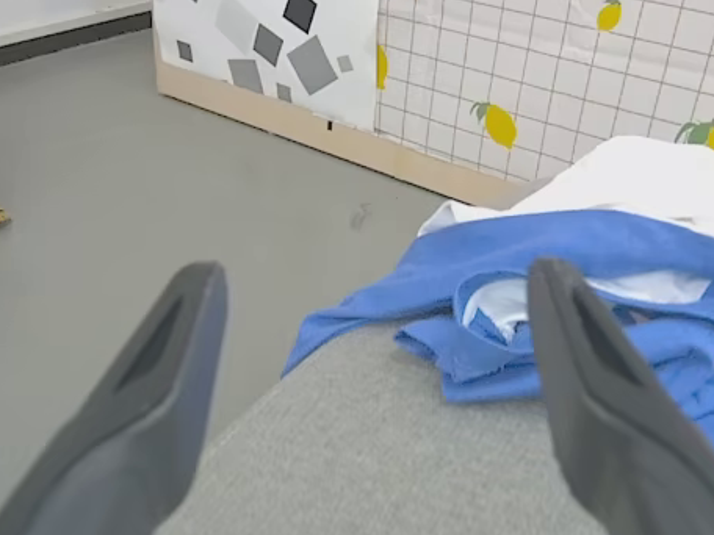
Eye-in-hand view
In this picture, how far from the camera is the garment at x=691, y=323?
33.9 cm

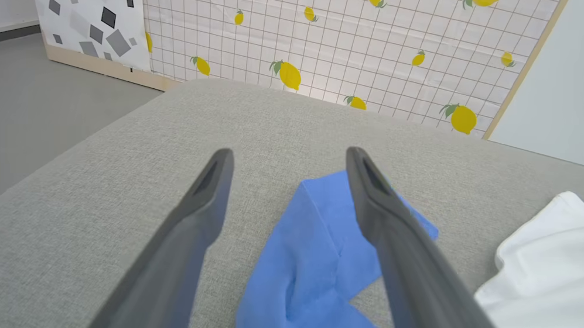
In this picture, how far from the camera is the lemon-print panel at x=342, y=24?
85.0 cm

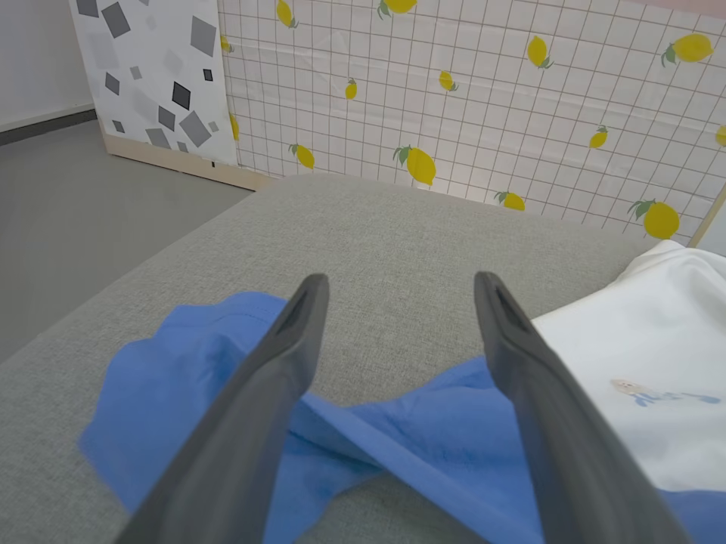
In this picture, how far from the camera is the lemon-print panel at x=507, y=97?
79.1 cm

